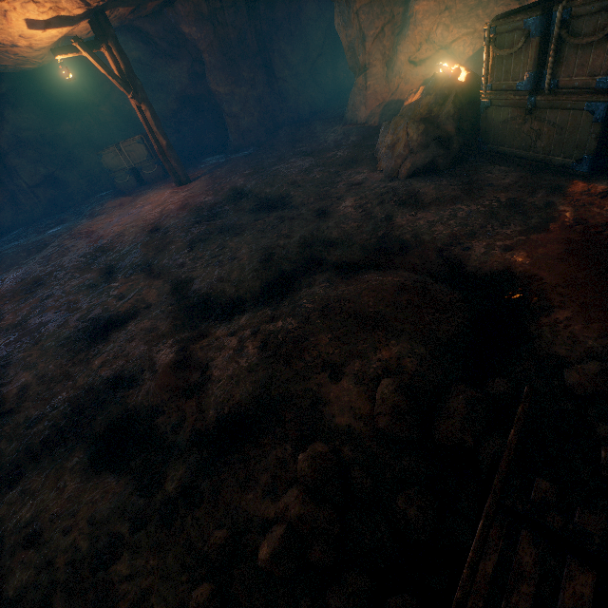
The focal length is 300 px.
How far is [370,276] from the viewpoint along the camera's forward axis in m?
3.57

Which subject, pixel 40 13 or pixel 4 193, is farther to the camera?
pixel 4 193

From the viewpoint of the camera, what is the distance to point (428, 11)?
7.21 m

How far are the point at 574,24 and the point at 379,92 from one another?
6.30 m

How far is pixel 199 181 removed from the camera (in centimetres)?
1059

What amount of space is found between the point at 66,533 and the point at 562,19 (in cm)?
698

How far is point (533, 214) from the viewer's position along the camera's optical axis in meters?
3.63

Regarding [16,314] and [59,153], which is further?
[59,153]

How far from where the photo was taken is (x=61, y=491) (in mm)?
2502

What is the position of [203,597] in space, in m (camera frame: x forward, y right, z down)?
(1.59, -0.53, 1.54)

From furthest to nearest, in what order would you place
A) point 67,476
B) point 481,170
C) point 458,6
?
point 458,6 > point 481,170 > point 67,476

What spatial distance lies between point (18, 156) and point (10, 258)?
7553mm

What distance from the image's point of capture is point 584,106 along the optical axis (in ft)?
11.9

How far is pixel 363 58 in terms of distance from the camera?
28.5 ft

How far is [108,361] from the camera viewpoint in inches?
151

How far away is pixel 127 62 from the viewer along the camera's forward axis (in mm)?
8867

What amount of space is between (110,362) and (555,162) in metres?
6.51

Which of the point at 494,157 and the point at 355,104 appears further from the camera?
the point at 355,104

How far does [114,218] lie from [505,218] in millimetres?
10817

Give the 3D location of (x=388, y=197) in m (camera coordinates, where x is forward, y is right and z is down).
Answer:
(5.00, 1.38, -1.76)

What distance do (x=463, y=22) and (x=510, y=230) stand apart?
6848 millimetres

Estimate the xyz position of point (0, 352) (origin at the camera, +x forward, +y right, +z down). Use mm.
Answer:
(4781, -4774, 769)

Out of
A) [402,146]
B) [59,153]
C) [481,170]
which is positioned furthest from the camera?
[59,153]
